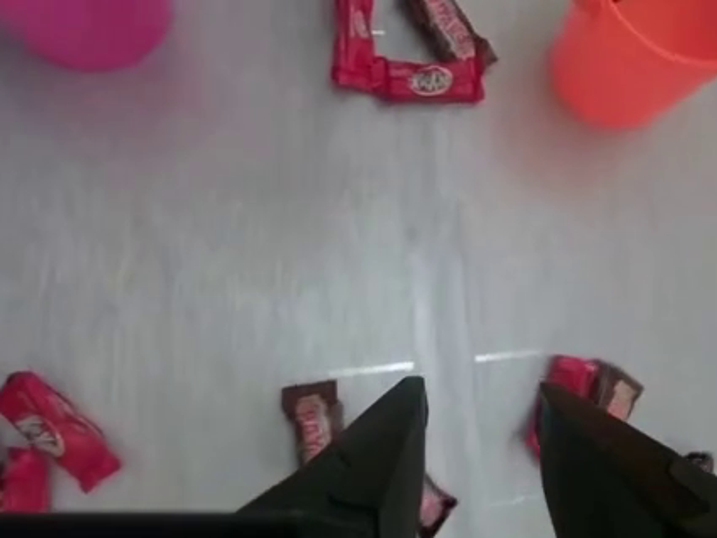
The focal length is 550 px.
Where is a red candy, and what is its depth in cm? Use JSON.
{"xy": [39, 412], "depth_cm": 32.7}
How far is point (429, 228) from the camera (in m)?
0.421
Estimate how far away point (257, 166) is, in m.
0.403
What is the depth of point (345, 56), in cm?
41.0
